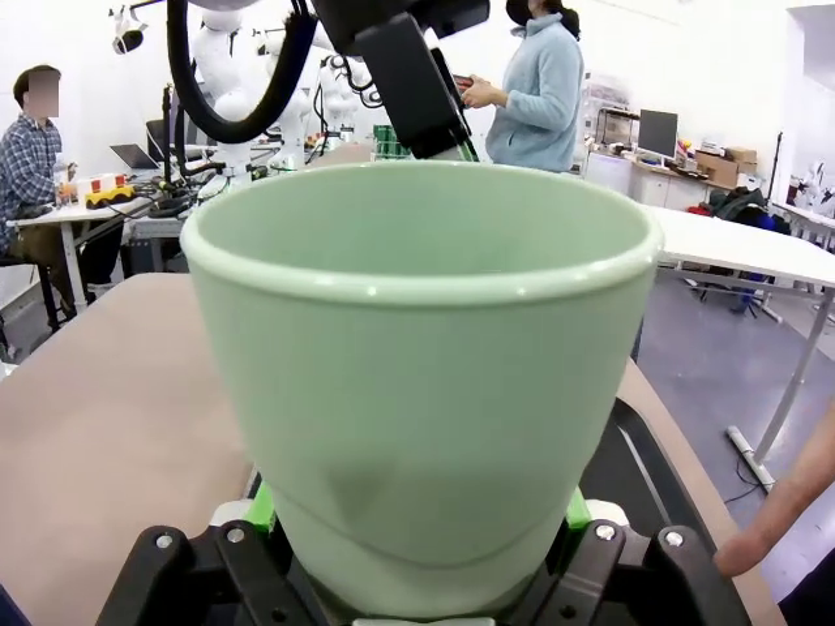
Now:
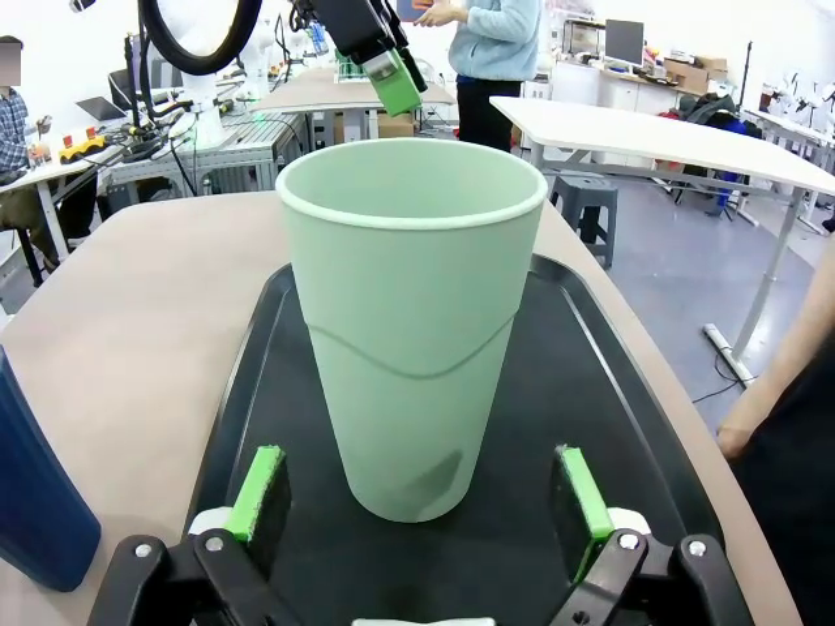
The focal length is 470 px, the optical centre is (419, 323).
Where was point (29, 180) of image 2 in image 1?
[53, 219]
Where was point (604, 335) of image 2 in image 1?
[671, 493]
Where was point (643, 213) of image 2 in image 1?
[669, 309]
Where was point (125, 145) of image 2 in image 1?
[153, 199]
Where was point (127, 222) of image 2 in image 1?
[137, 292]
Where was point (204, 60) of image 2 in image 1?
[234, 126]
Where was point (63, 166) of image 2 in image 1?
[88, 210]
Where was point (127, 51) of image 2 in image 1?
[165, 101]
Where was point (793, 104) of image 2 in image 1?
[819, 196]
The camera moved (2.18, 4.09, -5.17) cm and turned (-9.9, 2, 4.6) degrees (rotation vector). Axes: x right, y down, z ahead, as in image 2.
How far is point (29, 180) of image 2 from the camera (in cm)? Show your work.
In image 1: (53, 219)
Lens distortion: too large to triangulate
Depth ≈ 121.4 cm
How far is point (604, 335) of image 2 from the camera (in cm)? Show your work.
In image 1: (671, 493)
Lens distortion: too large to triangulate
Depth ≈ 33.0 cm
